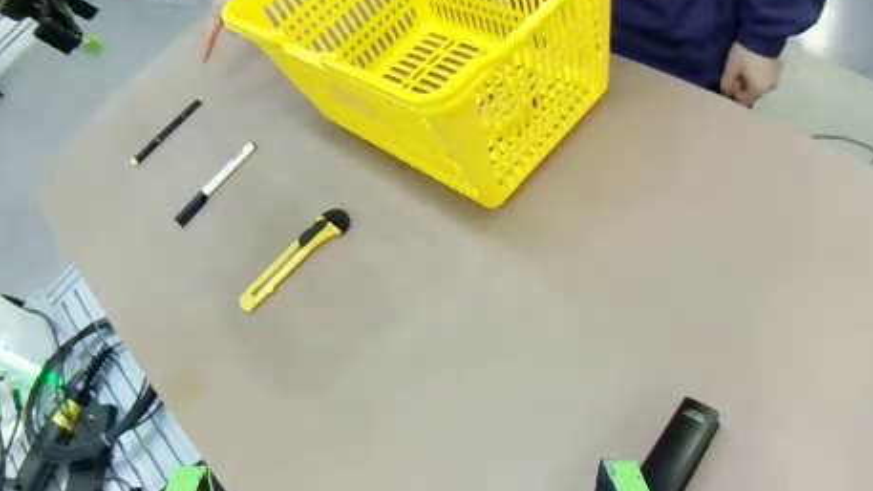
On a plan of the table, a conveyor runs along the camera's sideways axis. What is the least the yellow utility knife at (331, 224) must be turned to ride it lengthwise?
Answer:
38°
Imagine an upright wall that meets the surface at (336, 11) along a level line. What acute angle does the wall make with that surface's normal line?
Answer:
83°
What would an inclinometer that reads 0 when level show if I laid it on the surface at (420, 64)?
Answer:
2°
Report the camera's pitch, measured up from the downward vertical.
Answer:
39°
